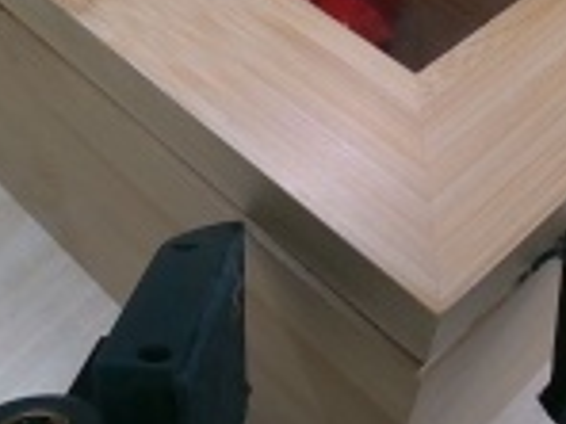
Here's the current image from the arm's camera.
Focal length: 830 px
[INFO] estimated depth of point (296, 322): 10 centimeters.
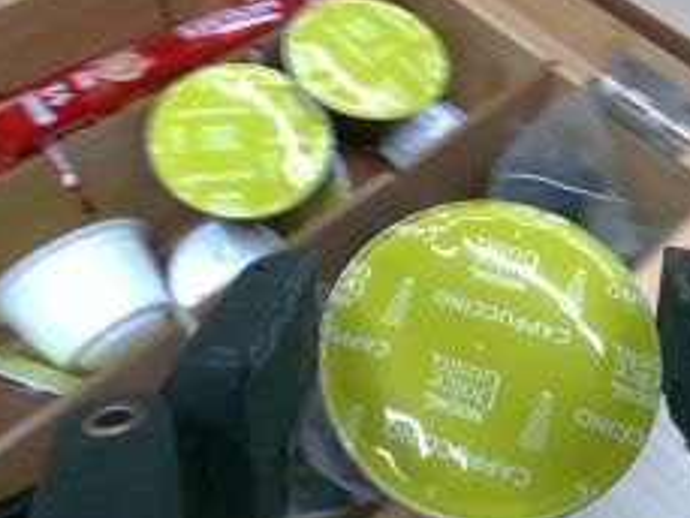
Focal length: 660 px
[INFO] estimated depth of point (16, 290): 20 centimeters.
